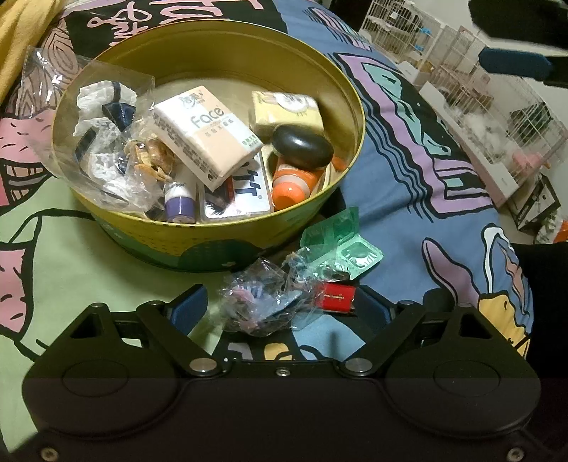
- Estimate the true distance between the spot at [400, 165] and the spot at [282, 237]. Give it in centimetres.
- approx. 19.4 centimeters
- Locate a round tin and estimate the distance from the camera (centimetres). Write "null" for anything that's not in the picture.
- [213, 245], 16.0 centimeters
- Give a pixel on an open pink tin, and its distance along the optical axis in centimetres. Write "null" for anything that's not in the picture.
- null
